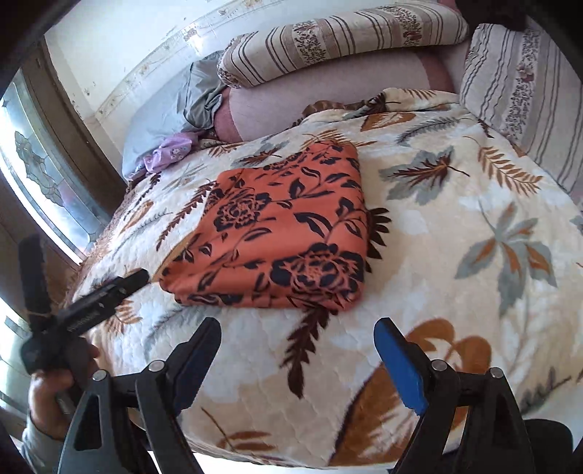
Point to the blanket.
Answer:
(473,218)

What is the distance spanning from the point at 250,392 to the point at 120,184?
144.9 cm

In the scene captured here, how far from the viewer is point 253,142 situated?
60.1 cm

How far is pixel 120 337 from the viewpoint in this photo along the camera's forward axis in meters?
0.27

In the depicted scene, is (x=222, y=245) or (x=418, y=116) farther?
(x=418, y=116)

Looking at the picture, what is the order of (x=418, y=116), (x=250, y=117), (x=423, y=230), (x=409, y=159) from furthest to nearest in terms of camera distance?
(x=250, y=117) > (x=418, y=116) > (x=409, y=159) > (x=423, y=230)

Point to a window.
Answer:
[43, 182]

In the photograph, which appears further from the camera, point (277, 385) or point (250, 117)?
point (250, 117)

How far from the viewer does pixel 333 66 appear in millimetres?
466

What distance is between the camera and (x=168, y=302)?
0.29 metres

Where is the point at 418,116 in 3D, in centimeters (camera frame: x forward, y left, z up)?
(42.3, -31.1, 35.5)

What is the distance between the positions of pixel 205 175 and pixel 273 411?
57.4 cm

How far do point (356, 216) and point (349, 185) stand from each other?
5.6 centimetres

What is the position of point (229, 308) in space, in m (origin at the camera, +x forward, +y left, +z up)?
(0.243, 0.075, -0.059)

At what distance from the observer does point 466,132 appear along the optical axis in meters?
0.30

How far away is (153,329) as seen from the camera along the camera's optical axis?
0.860 ft

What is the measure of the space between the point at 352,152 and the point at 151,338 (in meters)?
0.41

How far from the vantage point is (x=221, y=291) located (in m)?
0.22

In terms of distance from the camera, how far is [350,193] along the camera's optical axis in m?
0.24
